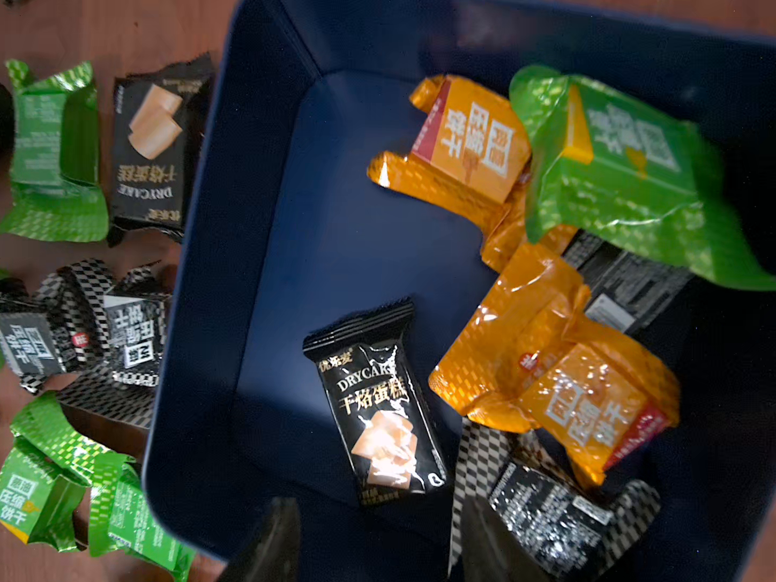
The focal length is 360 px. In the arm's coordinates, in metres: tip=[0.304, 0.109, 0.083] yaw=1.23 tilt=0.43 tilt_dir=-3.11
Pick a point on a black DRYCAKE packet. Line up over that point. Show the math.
Black DRYCAKE packet: at (379, 409)
Where the gripper would land: (411, 433)
Offset right in the picture ~ -0.015 m
Offset up in the picture ~ 0.009 m
Picture right, in the arm's axes = (cos(yaw), sin(yaw)) = (cos(1.23), sin(1.23)) = (0.334, 0.942)
Picture up, in the arm's axes = (-sin(yaw), cos(yaw)) = (-0.942, 0.334)
Move = offset right * picture right + offset up * picture up = -0.015 * (0.334, 0.942) + 0.009 * (-0.942, 0.334) = (-0.013, -0.011) m
New position = tip + move = (0.304, 0.109) + (-0.013, -0.011) = (0.291, 0.098) m
Distance to move = sqrt((-0.013)**2 + (-0.011)**2) = 0.017 m
Already lined up (within 0.02 m)? 0.017 < 0.02, so yes
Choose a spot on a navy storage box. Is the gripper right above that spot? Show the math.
Navy storage box: at (308, 246)
Where the gripper would land: (411, 433)
Offset right in the picture ~ -0.051 m
Offset up in the picture ~ 0.076 m
Picture right, in the arm's axes = (cos(yaw), sin(yaw)) = (cos(1.23), sin(1.23)) = (0.334, 0.942)
Picture up, in the arm's axes = (-sin(yaw), cos(yaw)) = (-0.942, 0.334)
Move = offset right * picture right + offset up * picture up = -0.051 * (0.334, 0.942) + 0.076 * (-0.942, 0.334) = (-0.089, -0.023) m
New position = tip + move = (0.304, 0.109) + (-0.089, -0.023) = (0.215, 0.086) m
Distance to move = sqrt((-0.089)**2 + (-0.023)**2) = 0.092 m
Lined up (within 0.02 m)? 0.092 >= 0.02, so no
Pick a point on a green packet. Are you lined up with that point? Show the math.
Green packet: at (626, 168)
Where the gripper would land: (411, 433)
Offset right in the picture ~ 0.066 m
Offset up in the picture ~ 0.091 m
Picture right, in the arm's axes = (cos(yaw), sin(yaw)) = (cos(1.23), sin(1.23)) = (0.334, 0.942)
Picture up, in the arm's axes = (-sin(yaw), cos(yaw)) = (-0.942, 0.334)
Move = offset right * picture right + offset up * picture up = 0.066 * (0.334, 0.942) + 0.091 * (-0.942, 0.334) = (-0.064, 0.093) m
New position = tip + move = (0.304, 0.109) + (-0.064, 0.093) = (0.240, 0.202) m
Distance to move = sqrt((-0.064)**2 + 0.093**2) = 0.113 m
Lined up (within 0.02 m)? 0.113 >= 0.02, so no
